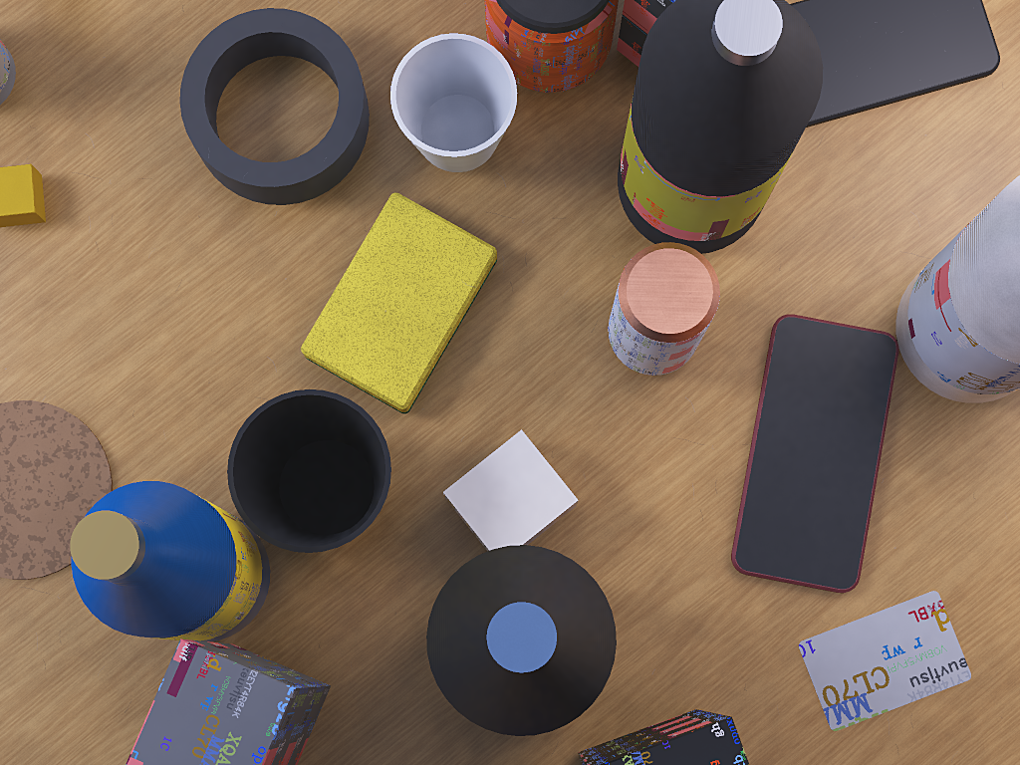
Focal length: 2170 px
Input: Is it the case that the phone at pixel x=895, y=50 lies farther from the camera than the bottle at pixel x=168, y=565?
Options: No | Yes
Output: Yes
Input: What depth would a depth sensor at the camera report for the sponge at pixel x=399, y=303?
Options: 1.23 metres | 0.72 metres
Output: 1.23 metres
Input: What's the depth to the cup at pixel x=309, y=470?
Options: 2.00 metres | 0.77 metres | 1.24 metres | 3.23 metres
Output: 1.24 metres
Input: So how far away from us is the spot at x=508, y=509 in this picture?
Options: 1.20 metres | 0.56 metres | 0.26 metres
Output: 1.20 metres
Input: the depth at the spot at x=269, y=137?
Options: 0.62 metres | 1.27 metres
Output: 1.27 metres
Input: What is the depth value of the spot at x=944, y=261?
Options: 1.12 metres | 0.66 metres
Output: 1.12 metres
Input: Guess how far the spot at x=184, y=102 is from the lens.
Options: 1.82 metres | 1.23 metres | 0.83 metres | 0.56 metres
Output: 1.23 metres
